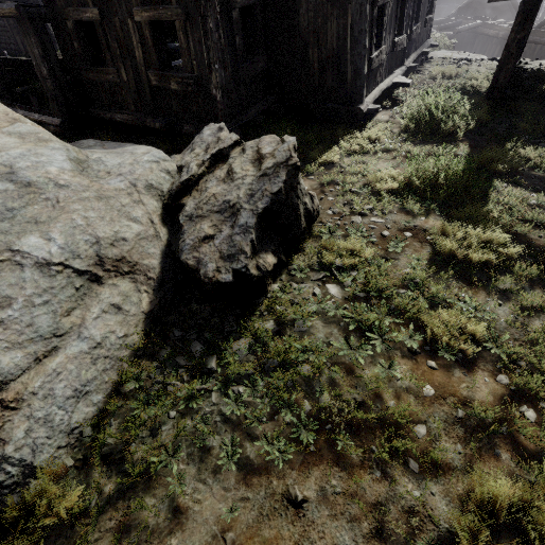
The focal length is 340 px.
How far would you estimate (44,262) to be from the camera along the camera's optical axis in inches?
138

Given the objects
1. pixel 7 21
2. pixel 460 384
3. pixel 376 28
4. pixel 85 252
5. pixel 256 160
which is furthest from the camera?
pixel 7 21

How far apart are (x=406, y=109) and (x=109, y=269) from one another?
8.01m

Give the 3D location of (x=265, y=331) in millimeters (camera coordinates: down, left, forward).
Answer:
(673, 71, 3939)

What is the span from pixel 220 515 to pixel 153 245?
3.02 meters

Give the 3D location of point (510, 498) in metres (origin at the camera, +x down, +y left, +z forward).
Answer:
(1.63, -1.72, 2.39)

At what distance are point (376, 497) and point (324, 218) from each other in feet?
13.0

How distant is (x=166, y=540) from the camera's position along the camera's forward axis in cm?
261

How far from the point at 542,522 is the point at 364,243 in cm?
331

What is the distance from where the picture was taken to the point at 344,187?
6.23m

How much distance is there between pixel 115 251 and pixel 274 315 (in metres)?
2.00

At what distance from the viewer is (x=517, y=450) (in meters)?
2.83

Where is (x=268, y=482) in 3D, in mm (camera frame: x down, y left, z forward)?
(1724, 24, 2822)

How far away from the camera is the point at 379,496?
2.68m

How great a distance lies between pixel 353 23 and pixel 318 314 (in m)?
6.69

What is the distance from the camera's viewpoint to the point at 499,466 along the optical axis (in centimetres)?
276

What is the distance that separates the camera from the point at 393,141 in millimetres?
7584

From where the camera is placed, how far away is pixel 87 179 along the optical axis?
4.35 m

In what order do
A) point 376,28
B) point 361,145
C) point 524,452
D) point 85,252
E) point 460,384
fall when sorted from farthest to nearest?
point 376,28 > point 361,145 > point 85,252 > point 460,384 > point 524,452

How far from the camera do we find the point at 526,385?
3185mm

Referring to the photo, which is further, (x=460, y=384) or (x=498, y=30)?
(x=498, y=30)

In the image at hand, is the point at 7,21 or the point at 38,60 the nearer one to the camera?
the point at 38,60

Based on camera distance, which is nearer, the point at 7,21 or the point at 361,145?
the point at 361,145
